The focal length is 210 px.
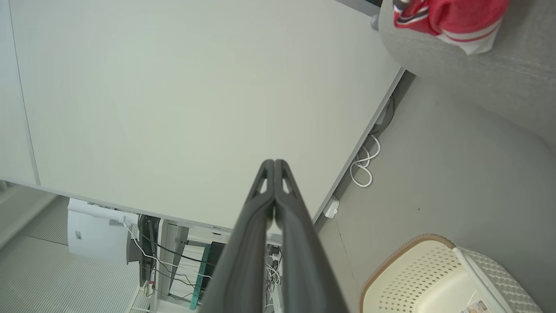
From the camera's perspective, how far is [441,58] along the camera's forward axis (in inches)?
9.47

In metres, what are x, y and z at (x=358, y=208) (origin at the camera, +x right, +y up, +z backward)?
(0.319, -0.209, -0.814)

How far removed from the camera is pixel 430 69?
0.921 feet

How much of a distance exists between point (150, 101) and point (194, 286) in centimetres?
147.9

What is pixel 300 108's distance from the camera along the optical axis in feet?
2.358

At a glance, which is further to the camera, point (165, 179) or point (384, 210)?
point (165, 179)

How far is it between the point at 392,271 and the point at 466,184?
261mm

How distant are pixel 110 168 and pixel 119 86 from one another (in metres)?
0.336

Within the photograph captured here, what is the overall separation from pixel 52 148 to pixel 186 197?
0.504m

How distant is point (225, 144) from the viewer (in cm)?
77.1

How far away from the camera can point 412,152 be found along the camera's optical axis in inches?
25.18

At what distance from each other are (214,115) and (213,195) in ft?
1.151

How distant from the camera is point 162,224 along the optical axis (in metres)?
1.001

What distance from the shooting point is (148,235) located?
1060 mm

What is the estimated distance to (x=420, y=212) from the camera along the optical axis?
0.560 meters

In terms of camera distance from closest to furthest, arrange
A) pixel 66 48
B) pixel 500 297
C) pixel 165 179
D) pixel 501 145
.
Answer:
pixel 500 297 → pixel 501 145 → pixel 66 48 → pixel 165 179

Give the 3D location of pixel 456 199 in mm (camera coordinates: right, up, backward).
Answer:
(423, -104, -480)

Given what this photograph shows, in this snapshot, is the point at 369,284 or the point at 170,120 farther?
the point at 170,120

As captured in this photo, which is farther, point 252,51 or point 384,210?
point 384,210

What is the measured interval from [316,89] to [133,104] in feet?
1.941

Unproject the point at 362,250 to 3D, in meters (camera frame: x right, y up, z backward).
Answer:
(0.304, -0.335, -0.735)

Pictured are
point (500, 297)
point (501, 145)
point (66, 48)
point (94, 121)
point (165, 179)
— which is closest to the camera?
point (500, 297)

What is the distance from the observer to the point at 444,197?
509mm
